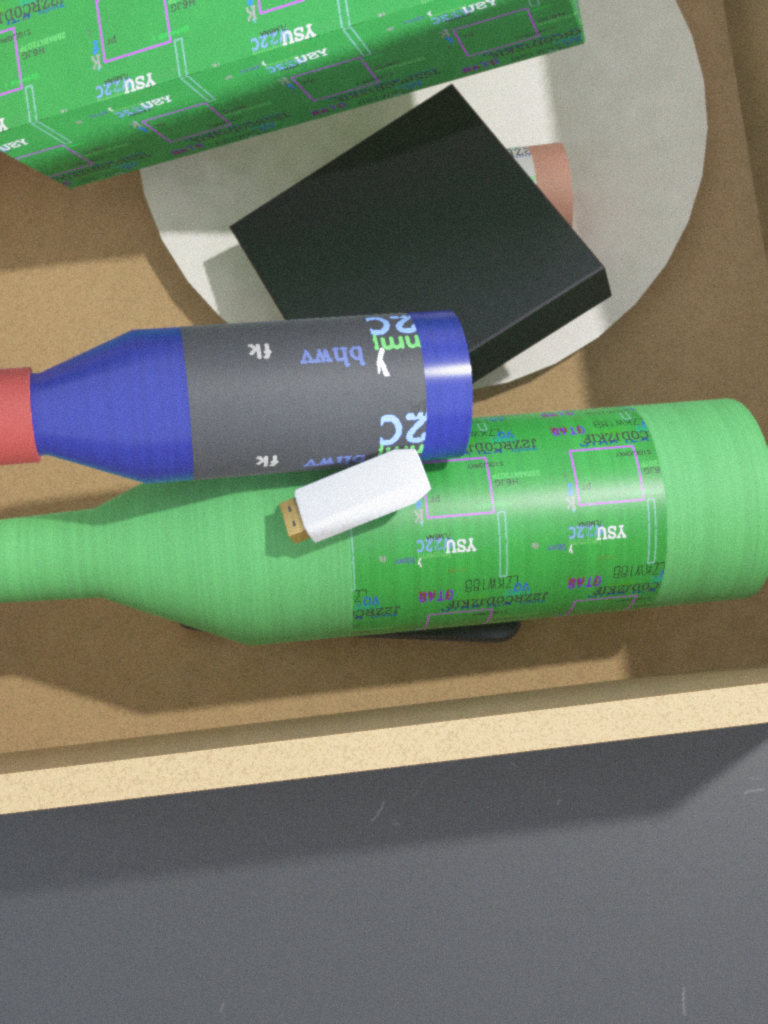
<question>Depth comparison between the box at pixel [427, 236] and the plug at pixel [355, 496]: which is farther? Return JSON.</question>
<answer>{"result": "box"}</answer>
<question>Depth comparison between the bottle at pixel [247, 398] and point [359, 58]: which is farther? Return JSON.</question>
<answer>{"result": "point [359, 58]"}</answer>
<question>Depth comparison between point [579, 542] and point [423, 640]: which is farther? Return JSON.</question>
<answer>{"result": "point [423, 640]"}</answer>
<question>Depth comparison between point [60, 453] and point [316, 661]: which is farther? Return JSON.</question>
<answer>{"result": "point [316, 661]"}</answer>
